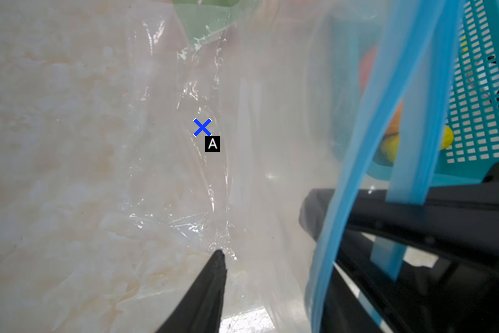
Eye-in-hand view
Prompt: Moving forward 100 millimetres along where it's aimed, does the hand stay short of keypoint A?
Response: yes

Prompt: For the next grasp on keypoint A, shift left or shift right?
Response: Keypoint A? left.

